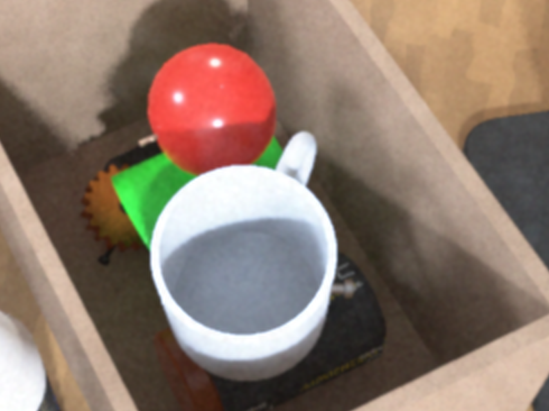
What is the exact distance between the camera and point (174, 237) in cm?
58.3

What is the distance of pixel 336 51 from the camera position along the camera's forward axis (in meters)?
0.65

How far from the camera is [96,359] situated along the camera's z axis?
523mm

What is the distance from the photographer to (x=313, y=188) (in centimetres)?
76.4

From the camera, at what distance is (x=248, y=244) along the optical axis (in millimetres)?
643

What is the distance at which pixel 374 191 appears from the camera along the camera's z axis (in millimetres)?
683

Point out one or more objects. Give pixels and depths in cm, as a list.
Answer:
- mug (246, 265): 63.9 cm
